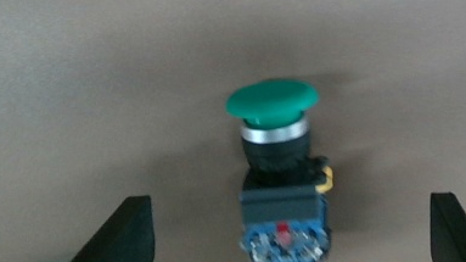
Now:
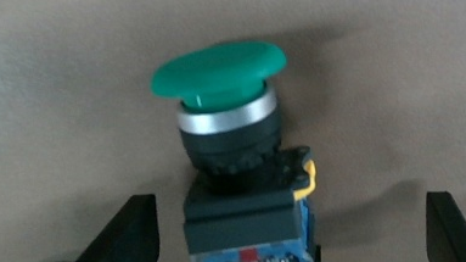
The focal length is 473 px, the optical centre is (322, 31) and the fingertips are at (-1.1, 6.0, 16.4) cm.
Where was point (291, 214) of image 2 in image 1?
[313, 202]
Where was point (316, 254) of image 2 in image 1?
[329, 232]
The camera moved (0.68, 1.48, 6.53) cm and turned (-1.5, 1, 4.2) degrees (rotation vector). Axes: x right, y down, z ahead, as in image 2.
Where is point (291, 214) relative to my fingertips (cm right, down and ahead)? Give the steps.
In image 1: (313, 202)
Lens distortion: small
With the camera's turn undone = (313, 202) rotated by (1.5, -1, -4.2) degrees = (317, 189)
Shift in x = 317 - 291 = 26 px
Pixels from centre = 317 - 322 = -5 px
Depth = (focal length * move right - pixels from centre * move ahead) / shift = (473 * 0.68 - (-5) * 6.53) / 26 = (321.64 - (-32.65)) / 26 = 354.29 / 26 = 13.6 cm
Right of the camera = (x - centre x) * depth / focal length = (291 - 322) * 13.6 / 473 = -0.9 cm
Down from the camera = (y - centre y) * depth / focal length = (214 - 31) * 13.6 / 473 = 5.3 cm
Offset = (right, down, depth) - fingertips = (-0.9, 5.3, 13.6) - (-1.1, 6.0, 16.4) = (0.2, -0.7, -2.8) cm
Would the fingertips close on that exact spot? maybe
